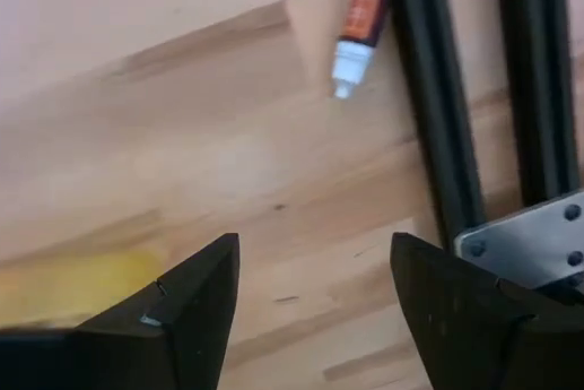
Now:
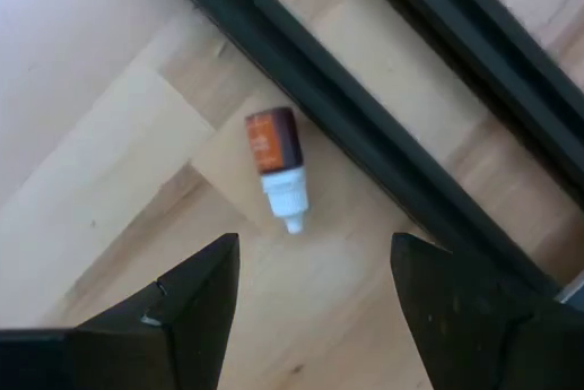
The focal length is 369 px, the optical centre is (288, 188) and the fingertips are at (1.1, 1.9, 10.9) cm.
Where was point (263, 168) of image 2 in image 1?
[346, 34]
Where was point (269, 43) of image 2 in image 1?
out of view
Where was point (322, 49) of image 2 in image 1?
out of view
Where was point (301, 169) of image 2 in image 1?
[374, 49]
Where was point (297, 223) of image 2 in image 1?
[347, 90]
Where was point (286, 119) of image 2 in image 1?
[385, 4]
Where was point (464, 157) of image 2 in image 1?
[481, 105]
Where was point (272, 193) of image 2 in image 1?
[343, 57]
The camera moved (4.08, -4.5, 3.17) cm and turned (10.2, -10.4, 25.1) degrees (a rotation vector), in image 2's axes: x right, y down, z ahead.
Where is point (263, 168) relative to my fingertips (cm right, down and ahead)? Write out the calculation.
In image 1: (346, 34)
Lens distortion: small
With the camera's turn undone = (346, 34) rotated by (-10.2, 10.4, -25.1) degrees = (353, 78)
Disparity in x = 353 − 263 = 90 px
Pixels from centre = 353 − 288 = 65 px
Depth = (focal length × move right − pixels from centre × move ahead) ÷ disparity = (369 × 4.08 − 65 × 3.17) ÷ 90 = (1505.52 − 206.05) ÷ 90 = 1299.47 ÷ 90 = 14.4 cm
Right of the camera = (x − centre x) × depth ÷ focal length = (263 − 288) × 14.4 ÷ 369 = -1.0 cm
Down from the camera = (y − centre y) × depth ÷ focal length = (168 − 188) × 14.4 ÷ 369 = -0.8 cm
From the fingertips = (right, down, depth) − fingertips = (-1.0, -0.8, 14.4) − (1.1, 1.9, 10.9) = (-2.1, -2.7, 3.5) cm
Would closing now pinch that exact spot? no
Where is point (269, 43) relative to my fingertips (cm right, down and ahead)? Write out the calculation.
In image 1: out of view, so can't triangulate
Estimated depth ≈ 13.2 cm
Right of the camera = (x − centre x) × depth ÷ focal length = (269 − 288) × 13.2 ÷ 369 = -0.7 cm
Down from the camera = (y − centre y) × depth ÷ focal length = (43 − 188) × 13.2 ÷ 369 = -5.2 cm
From the fingertips = (right, down, depth) − fingertips = (-0.7, -5.2, 13.2) − (1.1, 1.9, 10.9) = (-1.8, -7.1, 2.3) cm
Would closing now pinch that exact spot? no
